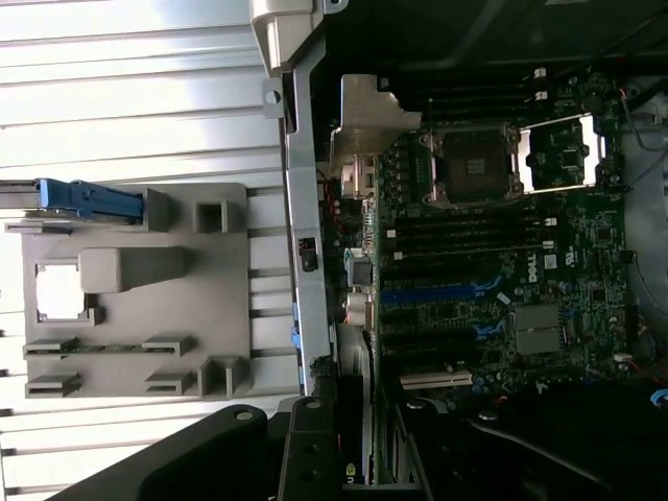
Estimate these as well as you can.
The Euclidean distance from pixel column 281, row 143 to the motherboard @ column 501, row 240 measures 8.9 inches.
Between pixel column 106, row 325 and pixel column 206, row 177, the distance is 6.8 inches.
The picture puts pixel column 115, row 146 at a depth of 15.7 inches.
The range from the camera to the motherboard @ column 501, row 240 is 15.2 inches.
